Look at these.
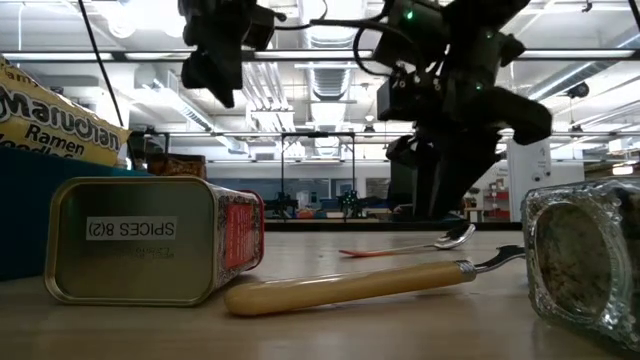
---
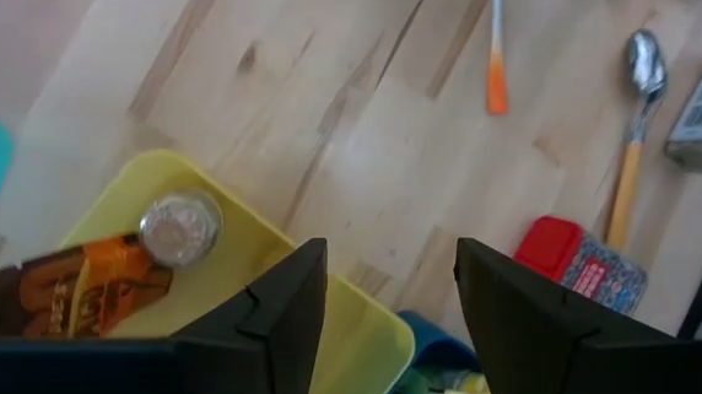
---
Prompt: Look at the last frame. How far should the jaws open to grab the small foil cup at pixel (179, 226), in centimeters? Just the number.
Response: 4.0

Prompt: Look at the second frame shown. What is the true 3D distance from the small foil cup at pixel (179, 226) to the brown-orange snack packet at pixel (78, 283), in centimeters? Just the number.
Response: 4.8

